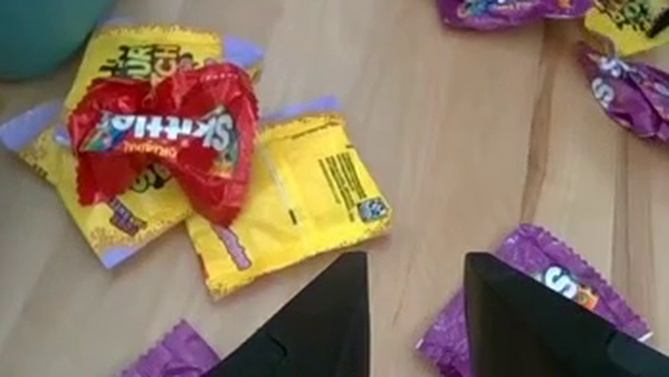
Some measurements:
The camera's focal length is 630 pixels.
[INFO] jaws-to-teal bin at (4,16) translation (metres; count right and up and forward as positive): -0.14, 0.03, 0.13
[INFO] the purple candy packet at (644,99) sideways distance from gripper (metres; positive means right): 0.14
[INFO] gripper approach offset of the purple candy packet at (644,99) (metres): 0.22
